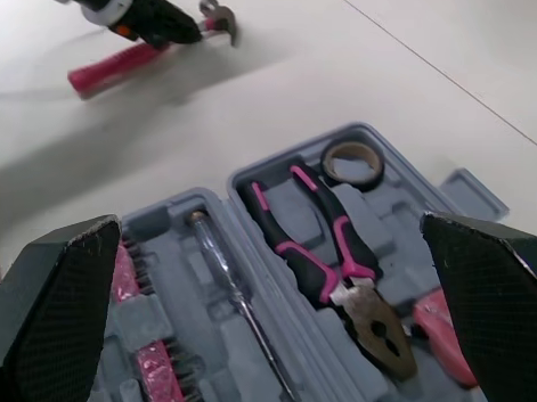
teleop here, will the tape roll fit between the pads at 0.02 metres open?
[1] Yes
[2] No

[2] No

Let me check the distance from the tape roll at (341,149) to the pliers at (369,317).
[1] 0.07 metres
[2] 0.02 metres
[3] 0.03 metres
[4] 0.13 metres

[4] 0.13 metres

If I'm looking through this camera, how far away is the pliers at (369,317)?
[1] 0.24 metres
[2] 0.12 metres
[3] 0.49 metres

[1] 0.24 metres

